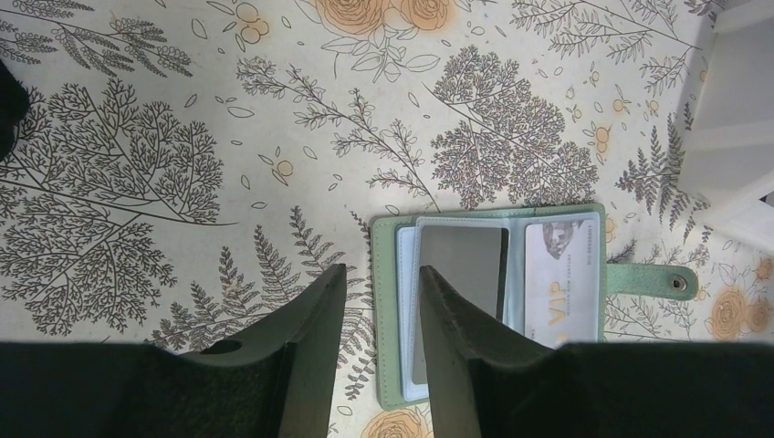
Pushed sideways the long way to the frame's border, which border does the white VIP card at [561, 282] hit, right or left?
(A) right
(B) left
B
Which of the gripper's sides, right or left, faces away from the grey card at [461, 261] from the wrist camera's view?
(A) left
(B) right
A
